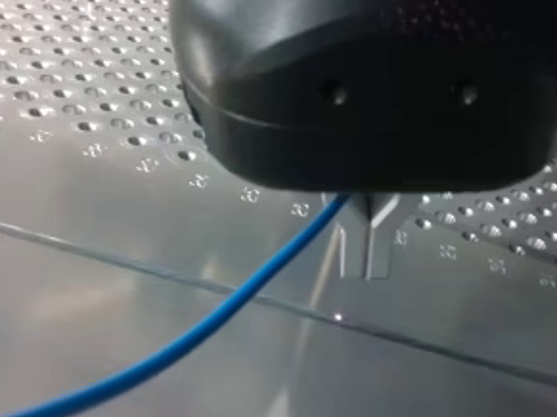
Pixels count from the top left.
Of pixel [138, 199] and pixel [8, 21], nearest the camera position is pixel [138, 199].
In the comparison between pixel [129, 213] and the perforated table at [54, 100], the closer to the camera is pixel [129, 213].
Seen from the camera, pixel [56, 303] lies at a depth of 0.161 meters.
